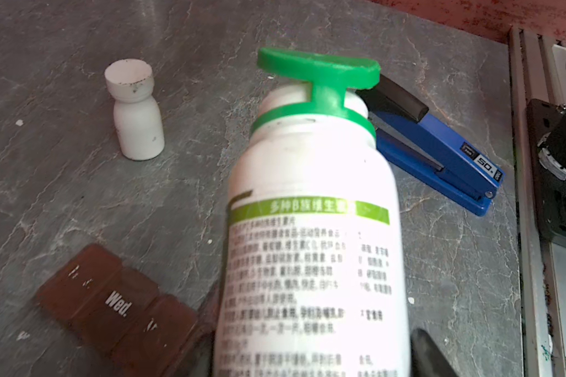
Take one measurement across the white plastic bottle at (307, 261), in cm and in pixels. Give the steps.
Real size ≈ 4.2 cm
Edges: (225, 261), (402, 261)
Apparent size = 402 − 225 = 177 px
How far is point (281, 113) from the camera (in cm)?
10.2
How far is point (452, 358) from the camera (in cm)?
23.8
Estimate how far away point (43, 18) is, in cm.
43.4
